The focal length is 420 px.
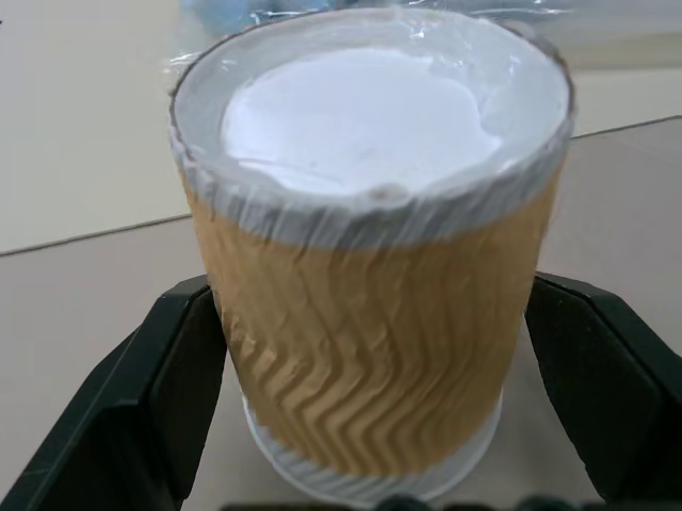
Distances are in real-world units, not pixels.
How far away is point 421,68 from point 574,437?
0.233 ft

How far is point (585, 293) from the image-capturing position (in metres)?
0.073

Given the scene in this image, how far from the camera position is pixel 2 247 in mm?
147

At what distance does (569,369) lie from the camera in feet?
0.246

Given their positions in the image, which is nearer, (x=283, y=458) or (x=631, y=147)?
(x=283, y=458)

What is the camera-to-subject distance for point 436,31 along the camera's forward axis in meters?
0.077

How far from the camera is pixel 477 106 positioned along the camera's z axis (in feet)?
0.216

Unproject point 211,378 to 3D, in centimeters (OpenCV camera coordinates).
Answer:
(-2.5, 2.3, 8.0)

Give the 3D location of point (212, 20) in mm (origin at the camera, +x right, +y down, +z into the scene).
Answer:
(-65, -122, 212)

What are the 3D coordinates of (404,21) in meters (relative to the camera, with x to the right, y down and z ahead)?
(0.012, -0.045, 0.079)

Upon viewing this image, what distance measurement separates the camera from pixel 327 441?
0.237 ft

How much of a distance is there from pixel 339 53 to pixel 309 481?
0.083 m

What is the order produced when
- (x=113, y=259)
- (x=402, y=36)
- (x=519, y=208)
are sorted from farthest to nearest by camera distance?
1. (x=113, y=259)
2. (x=402, y=36)
3. (x=519, y=208)

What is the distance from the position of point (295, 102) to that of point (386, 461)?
6.4cm

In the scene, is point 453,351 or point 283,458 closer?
point 453,351

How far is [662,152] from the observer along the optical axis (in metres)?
0.161

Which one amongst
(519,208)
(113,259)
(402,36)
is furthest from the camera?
(113,259)

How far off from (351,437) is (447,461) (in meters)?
0.025

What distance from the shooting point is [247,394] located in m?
0.077

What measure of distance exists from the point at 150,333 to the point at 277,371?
2.1 centimetres

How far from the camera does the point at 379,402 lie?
0.214 ft

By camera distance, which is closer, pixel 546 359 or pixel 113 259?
pixel 546 359

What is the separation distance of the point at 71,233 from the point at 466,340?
145 millimetres
